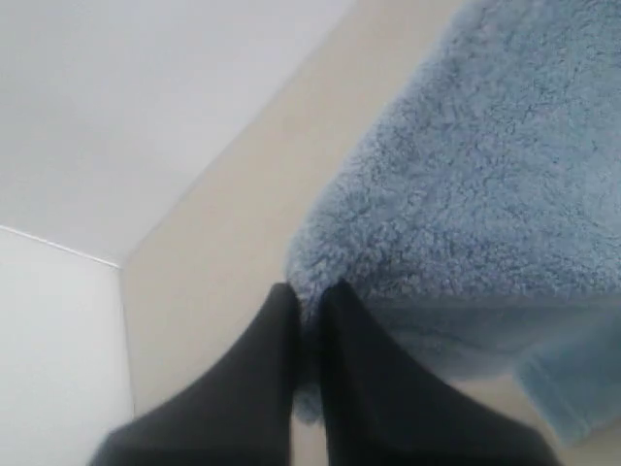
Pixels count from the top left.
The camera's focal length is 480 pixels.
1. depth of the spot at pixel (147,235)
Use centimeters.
79.2 cm
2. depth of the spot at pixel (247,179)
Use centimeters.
68.1 cm
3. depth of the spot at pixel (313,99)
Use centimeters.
64.7 cm
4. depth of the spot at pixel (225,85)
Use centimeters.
66.3 cm
